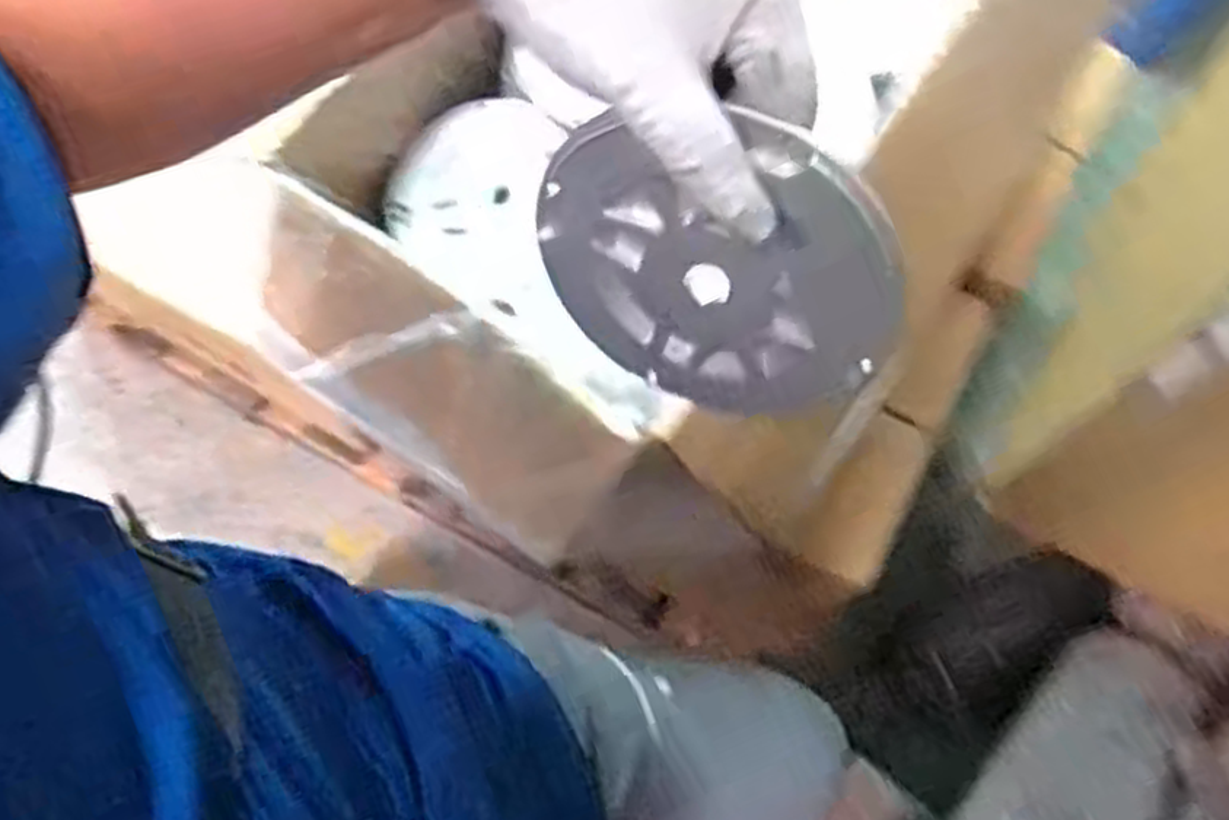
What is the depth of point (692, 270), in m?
0.37
